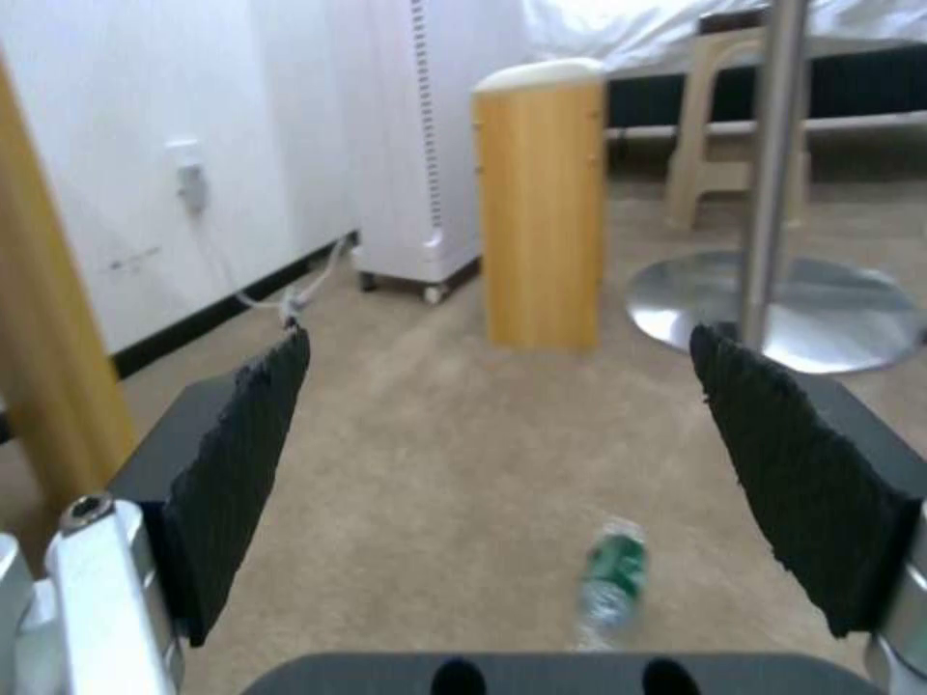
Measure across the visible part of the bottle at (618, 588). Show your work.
Real size ≈ 5.6 cm
Endpoints: (582, 579), (640, 594)
Size in the image = sqrt((640 - 582)^2 + (594 - 579)^2) = 60 px
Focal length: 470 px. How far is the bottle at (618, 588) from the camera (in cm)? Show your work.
Distance = focal length * real size / size in the image = 470 * 5.6 / 60 = 43.9 cm
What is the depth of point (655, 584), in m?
0.520
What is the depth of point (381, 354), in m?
1.039
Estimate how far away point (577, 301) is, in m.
0.920
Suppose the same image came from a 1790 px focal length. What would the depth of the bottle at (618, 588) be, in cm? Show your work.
Distance = focal length * real size / size in the image = 1790 * 5.6 / 60 = 167.1 cm
